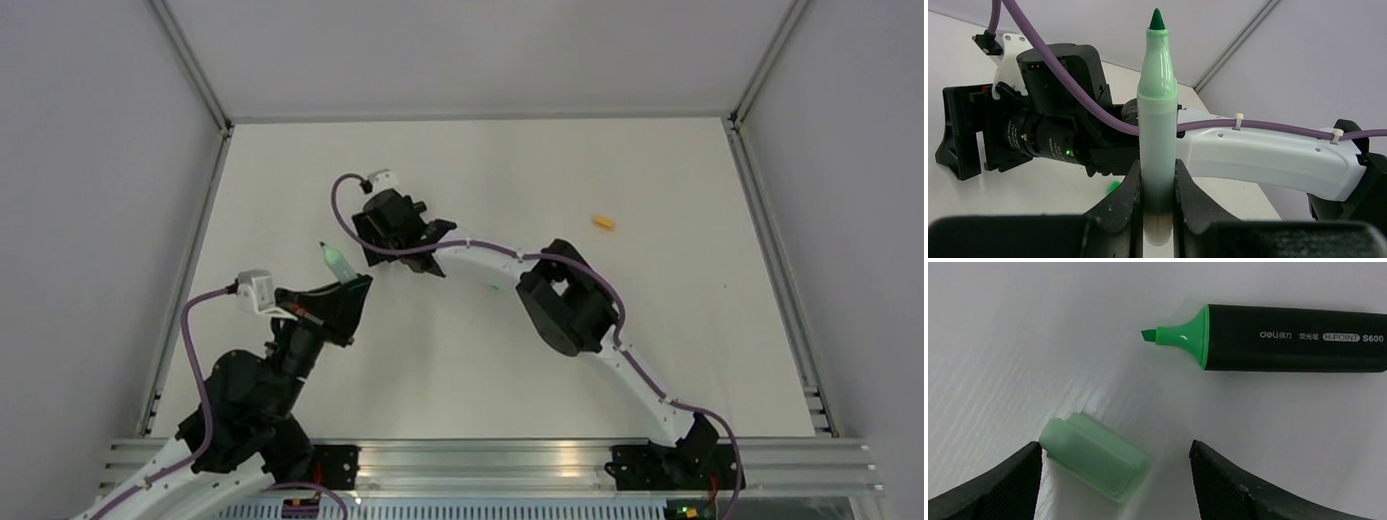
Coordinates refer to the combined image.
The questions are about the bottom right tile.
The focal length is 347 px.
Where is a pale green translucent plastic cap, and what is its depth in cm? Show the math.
Pixel: (1094, 458)
Opposite edges: (1047, 422), (1139, 484)
Span in the image = √((1139 - 1047)² + (484 - 422)²) = 111 px
Actual span ≈ 4.9 cm
Depth = focal length · actual span / span in the image = 347 · 4.9 / 111 = 15.3 cm
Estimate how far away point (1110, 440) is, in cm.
15.1
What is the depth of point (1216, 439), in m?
0.152
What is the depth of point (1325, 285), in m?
0.149
